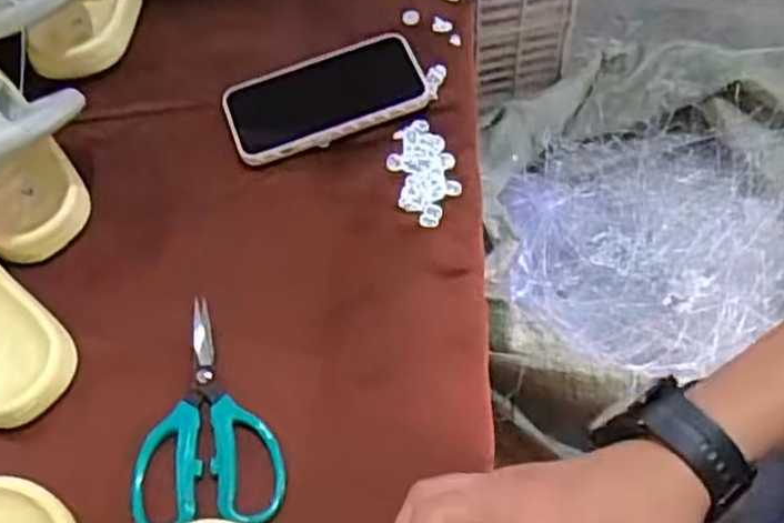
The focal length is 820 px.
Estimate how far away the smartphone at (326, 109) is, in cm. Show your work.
Edge pixels: (231, 135), (422, 68)
Physical size parallel to the image plane: about 15.2 cm
Size in pixels = sqrt((422 - 231)^2 + (135 - 68)^2) = 202 px
Depth = focal length * physical size / size in pixels = 820 * 15.2 / 202 = 61.7 cm
